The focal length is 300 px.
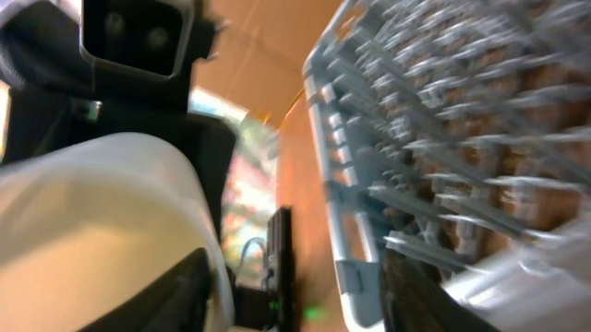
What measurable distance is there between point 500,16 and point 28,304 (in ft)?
1.353

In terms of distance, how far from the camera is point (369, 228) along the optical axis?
0.302 meters

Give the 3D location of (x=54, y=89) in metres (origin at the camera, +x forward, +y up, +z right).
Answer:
(0.154, 0.039, -0.124)

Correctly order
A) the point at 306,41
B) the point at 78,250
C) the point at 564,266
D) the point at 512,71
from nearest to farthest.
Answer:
1. the point at 78,250
2. the point at 564,266
3. the point at 512,71
4. the point at 306,41

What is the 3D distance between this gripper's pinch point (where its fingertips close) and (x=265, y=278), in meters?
0.473

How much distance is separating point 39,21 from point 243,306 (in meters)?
0.389

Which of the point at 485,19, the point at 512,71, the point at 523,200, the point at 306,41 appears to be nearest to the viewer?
the point at 523,200

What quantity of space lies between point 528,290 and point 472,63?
0.786 ft

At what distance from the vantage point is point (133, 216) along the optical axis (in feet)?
0.313

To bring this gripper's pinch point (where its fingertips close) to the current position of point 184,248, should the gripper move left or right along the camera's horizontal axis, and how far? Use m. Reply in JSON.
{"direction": "left", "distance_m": 0.036}

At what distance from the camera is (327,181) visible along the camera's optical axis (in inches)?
12.82

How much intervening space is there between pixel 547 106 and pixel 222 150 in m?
0.250

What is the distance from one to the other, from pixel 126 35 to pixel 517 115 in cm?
29.1

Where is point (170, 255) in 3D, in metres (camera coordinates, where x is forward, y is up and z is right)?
(0.102, -0.031, -0.042)

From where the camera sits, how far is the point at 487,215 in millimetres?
199

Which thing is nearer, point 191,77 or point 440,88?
point 191,77

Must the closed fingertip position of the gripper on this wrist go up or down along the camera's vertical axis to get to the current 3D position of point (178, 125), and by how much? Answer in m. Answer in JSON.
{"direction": "up", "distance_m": 0.056}

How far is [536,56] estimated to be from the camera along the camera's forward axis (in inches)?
10.00

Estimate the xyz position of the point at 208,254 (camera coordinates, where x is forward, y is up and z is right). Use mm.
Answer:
(92, -27, -26)

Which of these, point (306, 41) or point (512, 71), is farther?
point (306, 41)

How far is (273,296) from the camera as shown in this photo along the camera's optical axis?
1.605ft

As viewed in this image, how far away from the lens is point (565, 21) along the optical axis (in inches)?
9.56

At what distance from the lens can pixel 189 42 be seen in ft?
0.489

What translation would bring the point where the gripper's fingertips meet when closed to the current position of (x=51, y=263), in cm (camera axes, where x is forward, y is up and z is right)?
(0.3, 0.2, -7.9)

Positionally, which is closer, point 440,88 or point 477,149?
point 477,149

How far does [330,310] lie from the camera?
0.395 metres

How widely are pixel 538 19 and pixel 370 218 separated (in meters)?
0.235
